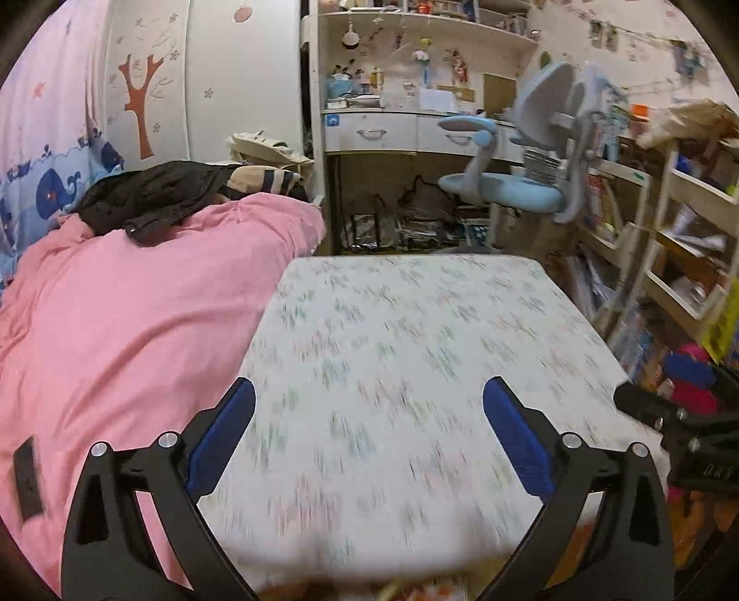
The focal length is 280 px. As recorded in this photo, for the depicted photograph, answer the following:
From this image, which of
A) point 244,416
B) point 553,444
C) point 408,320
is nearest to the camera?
point 553,444

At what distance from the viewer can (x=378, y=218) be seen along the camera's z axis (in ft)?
5.220

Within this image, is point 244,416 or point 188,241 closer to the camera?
point 244,416

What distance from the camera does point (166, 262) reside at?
0.421 meters

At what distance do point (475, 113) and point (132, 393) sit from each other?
6.650ft

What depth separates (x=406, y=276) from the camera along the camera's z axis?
0.495 m

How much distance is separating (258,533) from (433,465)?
0.157 meters

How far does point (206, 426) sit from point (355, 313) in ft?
1.102

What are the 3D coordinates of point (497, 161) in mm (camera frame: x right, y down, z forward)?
(661, -705, 1222)

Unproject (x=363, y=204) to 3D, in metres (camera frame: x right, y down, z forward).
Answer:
(-0.027, -0.594, 1.707)

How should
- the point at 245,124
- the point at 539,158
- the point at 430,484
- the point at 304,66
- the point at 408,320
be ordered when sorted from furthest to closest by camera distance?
the point at 245,124 → the point at 304,66 → the point at 539,158 → the point at 408,320 → the point at 430,484

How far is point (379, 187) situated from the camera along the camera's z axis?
5.695ft

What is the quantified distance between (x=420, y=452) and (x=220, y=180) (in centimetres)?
82.7

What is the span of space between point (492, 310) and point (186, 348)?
420mm

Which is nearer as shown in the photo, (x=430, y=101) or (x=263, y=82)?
(x=263, y=82)

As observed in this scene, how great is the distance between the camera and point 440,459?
0.216 m

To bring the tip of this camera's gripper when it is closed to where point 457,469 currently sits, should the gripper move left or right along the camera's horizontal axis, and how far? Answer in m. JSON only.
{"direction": "right", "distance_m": 0.078}

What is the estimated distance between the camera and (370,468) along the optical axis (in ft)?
0.698

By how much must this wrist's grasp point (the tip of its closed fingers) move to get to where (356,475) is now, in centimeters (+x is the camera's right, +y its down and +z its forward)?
(-0.9, 11.2, 7.5)

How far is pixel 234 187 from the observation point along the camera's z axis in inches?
28.28

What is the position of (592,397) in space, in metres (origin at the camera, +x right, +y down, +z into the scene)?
(0.267, 0.115, 0.245)

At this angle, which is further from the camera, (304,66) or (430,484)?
(304,66)

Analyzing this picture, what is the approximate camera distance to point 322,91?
1003mm

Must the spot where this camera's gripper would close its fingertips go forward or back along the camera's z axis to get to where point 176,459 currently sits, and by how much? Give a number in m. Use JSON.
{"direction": "back", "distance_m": 0.073}

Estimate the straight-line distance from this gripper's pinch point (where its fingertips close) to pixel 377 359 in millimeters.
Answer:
202

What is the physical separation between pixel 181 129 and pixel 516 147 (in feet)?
5.455

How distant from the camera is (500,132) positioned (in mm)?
1107
